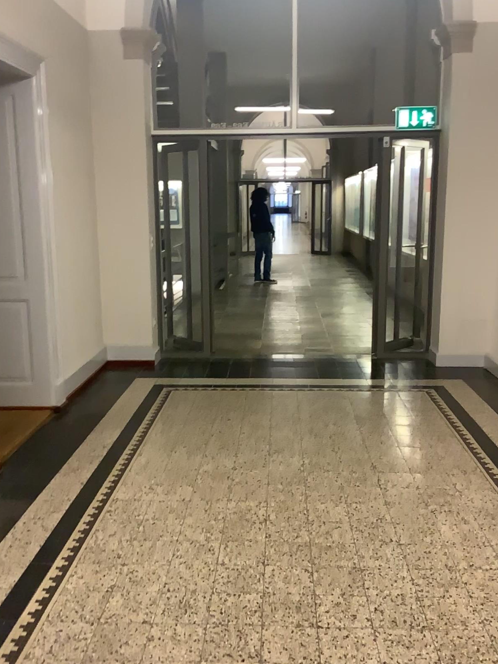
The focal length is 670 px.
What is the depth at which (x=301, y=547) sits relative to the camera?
297cm

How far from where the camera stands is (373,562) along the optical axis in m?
2.85

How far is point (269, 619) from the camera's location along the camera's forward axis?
247 centimetres

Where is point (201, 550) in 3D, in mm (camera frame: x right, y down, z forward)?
(-210, 960, 2958)

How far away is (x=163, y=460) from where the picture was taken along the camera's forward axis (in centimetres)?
397

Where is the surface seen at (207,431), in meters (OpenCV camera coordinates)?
(-0.28, 0.66, 4.44)

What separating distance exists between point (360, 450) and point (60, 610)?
211 cm

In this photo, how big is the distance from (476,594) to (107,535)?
1.61m

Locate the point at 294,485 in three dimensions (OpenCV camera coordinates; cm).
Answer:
(25, 83, 363)

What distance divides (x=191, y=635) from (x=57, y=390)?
286cm

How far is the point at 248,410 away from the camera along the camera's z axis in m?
4.89

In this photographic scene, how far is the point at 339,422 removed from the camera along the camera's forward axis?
460 centimetres

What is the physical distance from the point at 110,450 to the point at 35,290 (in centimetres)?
136

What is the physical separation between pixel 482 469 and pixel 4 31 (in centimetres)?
382

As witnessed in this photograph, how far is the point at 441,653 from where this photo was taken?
7.53 feet

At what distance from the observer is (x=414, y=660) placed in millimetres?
2267

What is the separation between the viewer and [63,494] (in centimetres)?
351
